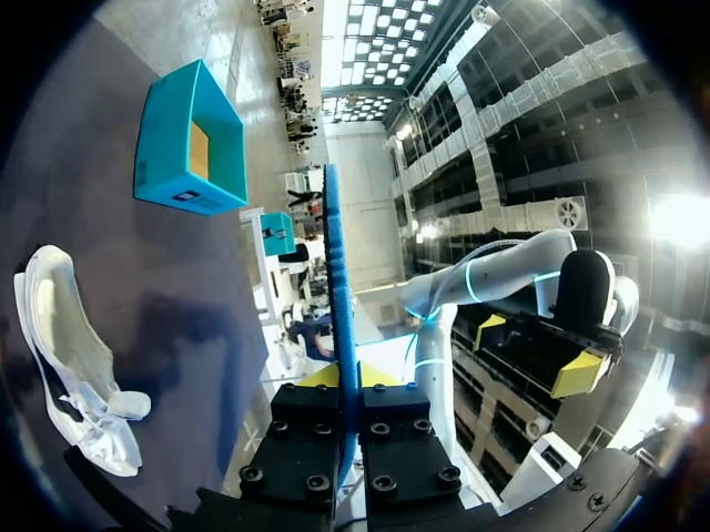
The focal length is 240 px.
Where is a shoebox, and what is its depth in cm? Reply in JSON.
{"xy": [277, 224], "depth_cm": 148.0}
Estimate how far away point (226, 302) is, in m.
0.69
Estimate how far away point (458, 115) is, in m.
5.64
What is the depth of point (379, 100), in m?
7.91
